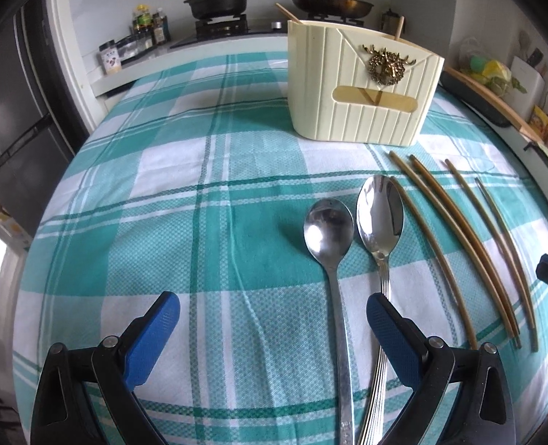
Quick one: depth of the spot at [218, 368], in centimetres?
About 10.8 centimetres
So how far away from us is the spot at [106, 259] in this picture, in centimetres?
About 14.9 centimetres
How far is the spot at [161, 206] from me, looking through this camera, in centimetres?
About 18.0 centimetres
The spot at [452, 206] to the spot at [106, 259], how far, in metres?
About 0.324 metres
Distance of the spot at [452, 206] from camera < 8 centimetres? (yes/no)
No
